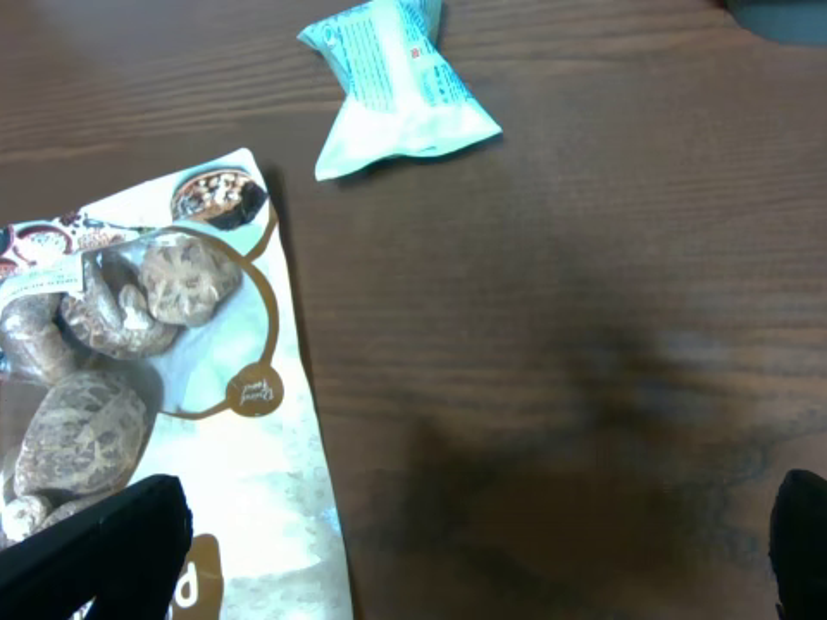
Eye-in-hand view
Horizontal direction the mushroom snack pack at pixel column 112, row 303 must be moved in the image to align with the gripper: right.
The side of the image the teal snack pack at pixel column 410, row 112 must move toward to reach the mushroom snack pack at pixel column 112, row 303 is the left.
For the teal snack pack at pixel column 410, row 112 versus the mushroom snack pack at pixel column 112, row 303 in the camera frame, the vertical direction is up.
